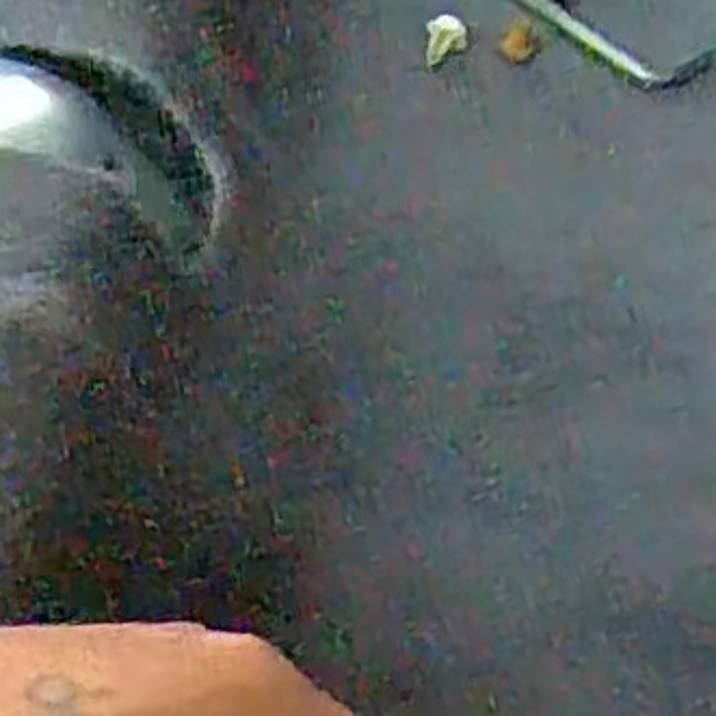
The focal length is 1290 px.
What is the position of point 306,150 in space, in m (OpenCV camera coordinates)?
(-0.020, -0.079, 0.495)

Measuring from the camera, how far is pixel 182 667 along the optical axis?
236mm

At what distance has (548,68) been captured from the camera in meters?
0.548

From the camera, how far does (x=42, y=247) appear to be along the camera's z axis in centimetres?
35.5

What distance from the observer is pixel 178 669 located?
23.4cm

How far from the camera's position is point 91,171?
0.381m

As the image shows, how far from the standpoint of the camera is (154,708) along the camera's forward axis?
0.225 m

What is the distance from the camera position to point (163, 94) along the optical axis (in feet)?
1.375

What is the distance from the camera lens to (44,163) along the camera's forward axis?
1.256ft

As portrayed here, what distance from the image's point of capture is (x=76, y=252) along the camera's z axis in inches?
13.94
